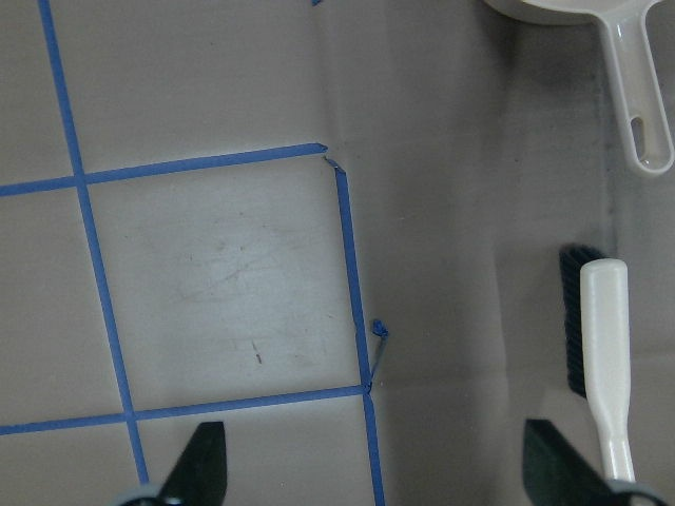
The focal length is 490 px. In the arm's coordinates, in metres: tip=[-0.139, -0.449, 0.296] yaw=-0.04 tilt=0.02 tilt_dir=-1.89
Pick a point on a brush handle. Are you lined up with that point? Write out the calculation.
Brush handle: at (605, 331)
Spot straight below the gripper: (357, 273)
Gap right in the picture: about 0.211 m
Gap up in the picture: about -0.045 m
Picture right, in the arm's axes = (cos(yaw), sin(yaw)) = (cos(-0.04), sin(-0.04)) = (0.999, -0.040)
Picture up, in the arm's axes = (-sin(yaw), cos(yaw)) = (0.040, 0.999)
Move = gap right * picture right + gap up * picture up = 0.211 * (0.999, -0.040) + (-0.045) * (0.040, 0.999) = (0.209, -0.053) m
Target = tip + move = (-0.139, -0.449) + (0.209, -0.053) = (0.070, -0.502) m
Length of the move = sqrt(0.209^2 + (-0.053)^2) = 0.216 m
Lined up (within 0.02 m)? 0.216 >= 0.02, so no
